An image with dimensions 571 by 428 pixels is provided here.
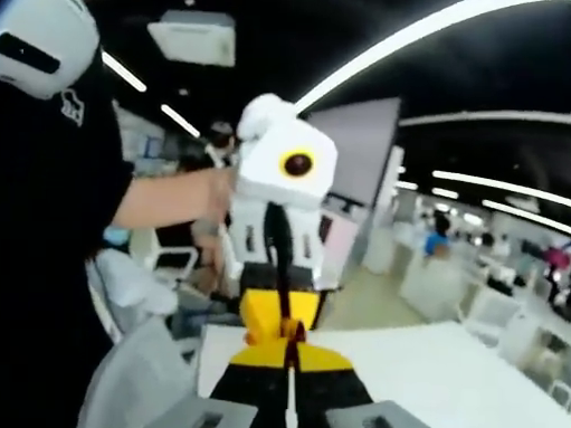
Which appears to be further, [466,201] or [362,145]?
[466,201]

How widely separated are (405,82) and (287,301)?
3234 millimetres

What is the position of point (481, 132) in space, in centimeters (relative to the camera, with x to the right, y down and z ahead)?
(300.6, -136.2, 259.9)

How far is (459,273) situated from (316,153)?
271.5cm

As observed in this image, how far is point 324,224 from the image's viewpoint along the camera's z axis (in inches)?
37.18

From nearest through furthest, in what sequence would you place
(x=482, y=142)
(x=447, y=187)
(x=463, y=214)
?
(x=482, y=142)
(x=463, y=214)
(x=447, y=187)

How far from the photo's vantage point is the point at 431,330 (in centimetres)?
81.8

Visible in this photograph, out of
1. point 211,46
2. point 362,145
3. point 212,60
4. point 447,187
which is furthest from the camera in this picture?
point 447,187

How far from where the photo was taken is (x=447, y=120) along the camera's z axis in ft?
8.49

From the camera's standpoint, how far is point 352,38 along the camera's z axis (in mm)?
1894

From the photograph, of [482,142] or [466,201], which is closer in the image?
[482,142]

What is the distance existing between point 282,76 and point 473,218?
177.62 inches

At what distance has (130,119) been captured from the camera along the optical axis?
13.676 feet

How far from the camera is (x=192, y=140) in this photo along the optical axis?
528.0 centimetres

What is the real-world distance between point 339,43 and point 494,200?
14.093 feet

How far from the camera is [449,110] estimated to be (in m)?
2.52

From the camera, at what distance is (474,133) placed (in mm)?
2737

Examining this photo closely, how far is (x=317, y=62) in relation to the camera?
254.1 centimetres

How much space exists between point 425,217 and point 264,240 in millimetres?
4951

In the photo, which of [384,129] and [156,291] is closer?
[384,129]

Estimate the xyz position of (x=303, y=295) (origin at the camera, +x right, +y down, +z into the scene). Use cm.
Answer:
(1.2, 5.5, 15.3)

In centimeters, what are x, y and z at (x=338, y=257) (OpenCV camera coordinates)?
(18.7, 15.4, 81.8)

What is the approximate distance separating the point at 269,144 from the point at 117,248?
78.3 cm
